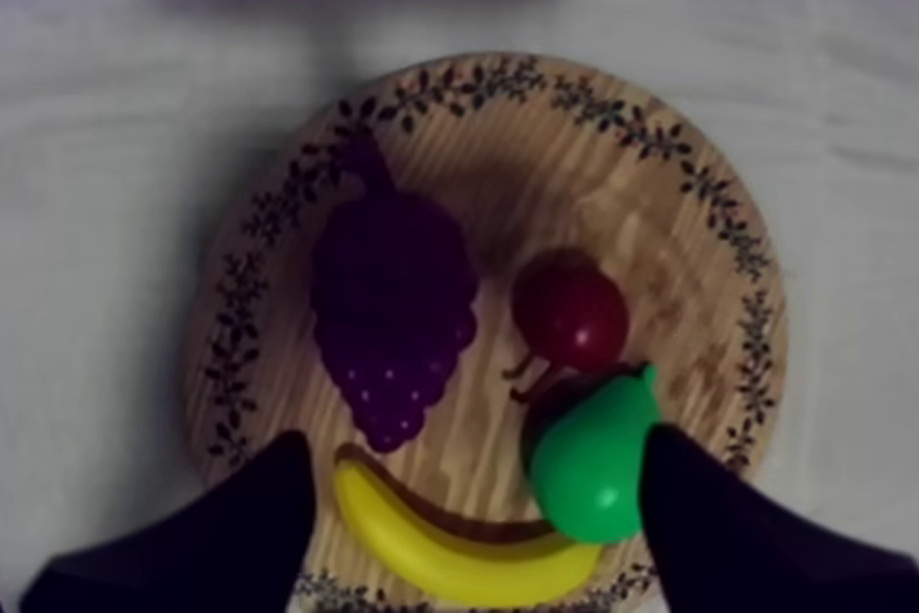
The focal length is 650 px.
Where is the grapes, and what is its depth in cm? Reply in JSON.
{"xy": [391, 313], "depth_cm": 23.0}
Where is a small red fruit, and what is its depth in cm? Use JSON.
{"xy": [572, 309], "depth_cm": 25.9}
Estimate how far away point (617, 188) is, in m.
0.297
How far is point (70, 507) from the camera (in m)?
0.251
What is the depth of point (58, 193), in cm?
22.9
